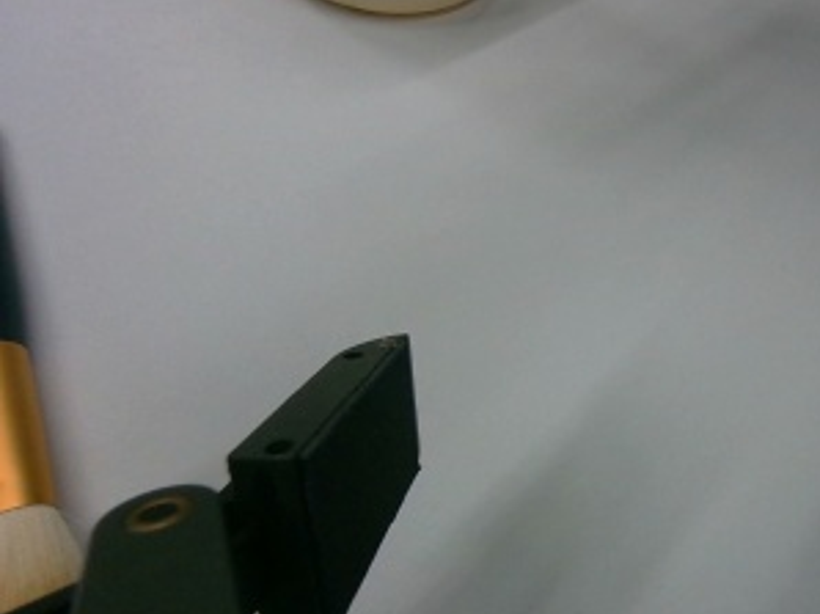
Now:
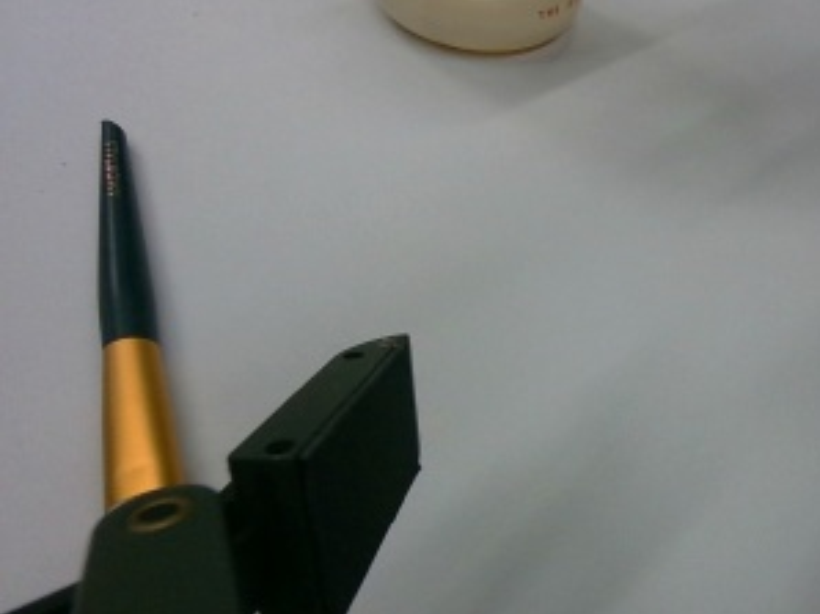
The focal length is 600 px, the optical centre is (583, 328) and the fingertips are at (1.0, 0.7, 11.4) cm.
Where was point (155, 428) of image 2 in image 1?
[19, 440]
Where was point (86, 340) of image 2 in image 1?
out of view
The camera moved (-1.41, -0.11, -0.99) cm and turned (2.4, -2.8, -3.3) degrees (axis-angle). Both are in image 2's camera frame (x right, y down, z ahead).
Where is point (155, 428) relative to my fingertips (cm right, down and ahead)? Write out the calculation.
Same point in image 1: (19, 440)
Lens distortion: small
Without the rotation = (19, 440) rotated by (-2.4, 2.8, 3.3) degrees = (62, 430)
Parallax in x = 62 - 155 = -93 px
Pixels from centre = 62 - 583 = -521 px
Depth = (focal length · move right - pixels from centre · move ahead) / parallax = (600 · (-1.41) - (-521) · (-0.99)) / (-93) = (-846 - 515.79) / (-93) = -1361.79 / (-93) = 14.6 cm
Right of the camera = (x - centre x) · depth / focal length = (155 - 583) · 14.6 / 600 = -10.4 cm
Down from the camera = (y - centre y) · depth / focal length = (428 - 328) · 14.6 / 600 = 2.4 cm
Offset = (right, down, depth) - fingertips = (-10.4, 2.4, 14.6) - (1.0, 0.7, 11.4) = (-11.4, 1.7, 3.2) cm
If I closed now, would that point be between the fingertips? no
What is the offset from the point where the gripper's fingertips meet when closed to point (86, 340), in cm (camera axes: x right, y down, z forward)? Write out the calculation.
Same point in image 1: out of view, so can't triangulate
Depth by eye ≈ 16.3 cm
Right of the camera ≈ -13.7 cm
Down from the camera ≈ 0.3 cm
Offset = (right, down, depth) - fingertips = (-13.7, 0.3, 16.3) - (1.0, 0.7, 11.4) = (-14.7, -0.4, 4.9) cm
If I closed now, would that point be between the fingertips? no
